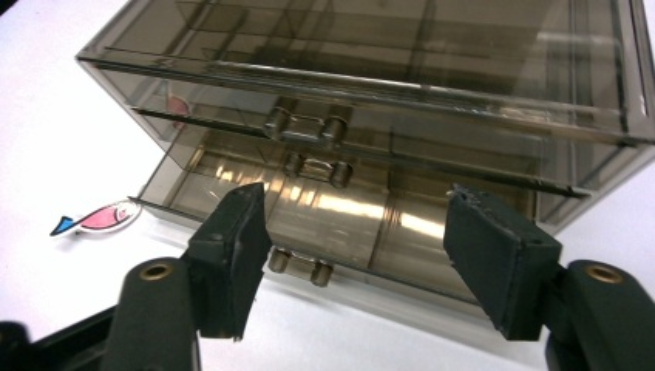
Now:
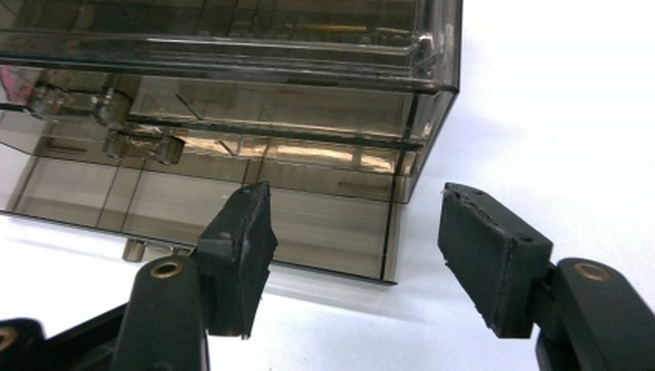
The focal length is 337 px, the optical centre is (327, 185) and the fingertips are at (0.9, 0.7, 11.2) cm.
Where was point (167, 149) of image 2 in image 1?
[342, 174]
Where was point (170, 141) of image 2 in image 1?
[346, 168]
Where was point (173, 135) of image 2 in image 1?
[352, 163]
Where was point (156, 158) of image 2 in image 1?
[329, 181]
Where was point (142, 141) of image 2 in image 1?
[315, 166]
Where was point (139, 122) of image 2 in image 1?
[344, 148]
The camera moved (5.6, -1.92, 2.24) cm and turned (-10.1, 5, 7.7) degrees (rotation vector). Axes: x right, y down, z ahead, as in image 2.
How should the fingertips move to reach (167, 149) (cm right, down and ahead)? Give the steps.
Same point in image 1: (342, 174)
Lens distortion: small
Corrected for the turn = (342, 174) rotated by (10.1, -5, -7.7) degrees = (307, 114)
Disparity in x = 307 - 167 = 140 px
Pixels from centre = 307 - 327 = -20 px
Depth = (focal length × move right - pixels from centre × move ahead) / disparity = (337 × 5.6 - (-20) × 2.24) / 140 = (1887.2 - (-44.8)) / 140 = 1932 / 140 = 13.8 cm
Right of the camera = (x - centre x) × depth / focal length = (167 - 327) × 13.8 / 337 = -6.6 cm
Down from the camera = (y - centre y) × depth / focal length = (149 - 185) × 13.8 / 337 = -1.5 cm
Offset = (right, down, depth) - fingertips = (-6.6, -1.5, 13.8) - (0.9, 0.7, 11.2) = (-7.5, -2.2, 2.6) cm
Between the fingers? no
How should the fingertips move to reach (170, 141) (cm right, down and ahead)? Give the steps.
Same point in image 1: (346, 168)
Lens distortion: small
Corrected for the turn = (346, 168) rotated by (10.1, -5, -7.7) degrees = (310, 107)
Disparity in x = 310 - 170 = 140 px
Pixels from centre = 310 - 327 = -17 px
Depth = (focal length × move right - pixels from centre × move ahead) / disparity = (337 × 5.6 - (-17) × 2.24) / 140 = (1887.2 - (-38.08)) / 140 = 1925.28 / 140 = 13.8 cm
Right of the camera = (x - centre x) × depth / focal length = (170 - 327) × 13.8 / 337 = -6.4 cm
Down from the camera = (y - centre y) × depth / focal length = (141 - 185) × 13.8 / 337 = -1.8 cm
Offset = (right, down, depth) - fingertips = (-6.4, -1.8, 13.8) - (0.9, 0.7, 11.2) = (-7.3, -2.5, 2.6) cm
Between the fingers? no
